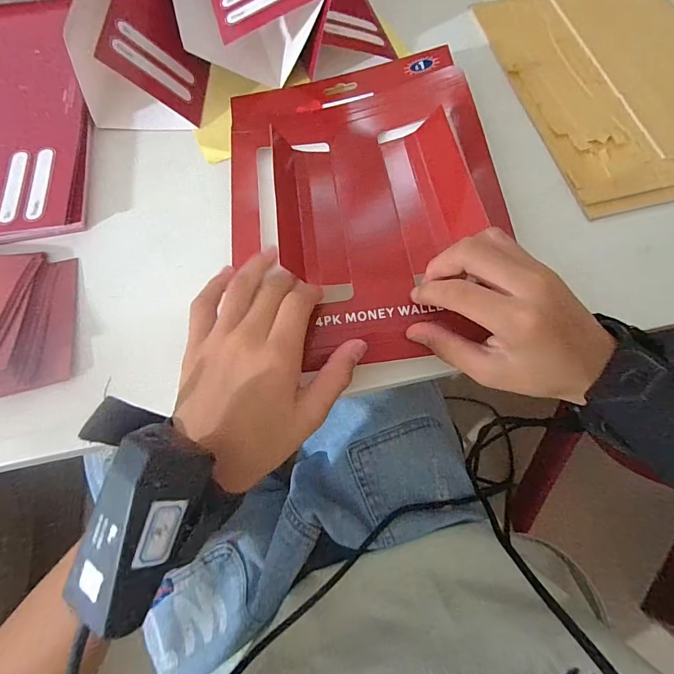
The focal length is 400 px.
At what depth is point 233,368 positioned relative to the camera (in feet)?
0.677

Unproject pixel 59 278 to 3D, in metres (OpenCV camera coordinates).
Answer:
(-0.202, -0.045, 0.288)

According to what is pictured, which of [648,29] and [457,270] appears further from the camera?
[648,29]

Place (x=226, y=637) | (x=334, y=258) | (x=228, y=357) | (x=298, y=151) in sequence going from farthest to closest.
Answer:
1. (x=226, y=637)
2. (x=298, y=151)
3. (x=334, y=258)
4. (x=228, y=357)

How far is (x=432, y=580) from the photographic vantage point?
34.5 centimetres

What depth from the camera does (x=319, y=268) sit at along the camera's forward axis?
25.7 centimetres

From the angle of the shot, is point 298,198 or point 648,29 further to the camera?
point 648,29

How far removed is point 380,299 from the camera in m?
0.253

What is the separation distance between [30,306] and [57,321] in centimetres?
2.0

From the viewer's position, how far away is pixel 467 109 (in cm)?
28.6

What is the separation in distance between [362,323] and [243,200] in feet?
0.432

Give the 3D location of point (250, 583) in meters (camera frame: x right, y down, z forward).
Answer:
(-0.070, 0.194, 0.349)

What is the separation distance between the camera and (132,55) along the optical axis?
28.3 cm

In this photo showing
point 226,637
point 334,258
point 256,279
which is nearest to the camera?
point 256,279

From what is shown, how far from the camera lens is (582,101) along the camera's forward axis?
321 millimetres

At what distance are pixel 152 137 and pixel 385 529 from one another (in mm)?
385

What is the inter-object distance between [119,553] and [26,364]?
174 millimetres

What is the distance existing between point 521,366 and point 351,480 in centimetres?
20.7

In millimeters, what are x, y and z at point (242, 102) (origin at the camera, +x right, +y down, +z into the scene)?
(-85, -211, 332)

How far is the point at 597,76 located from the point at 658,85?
49 millimetres

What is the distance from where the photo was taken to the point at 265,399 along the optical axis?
20.4cm

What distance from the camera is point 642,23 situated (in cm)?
33.6
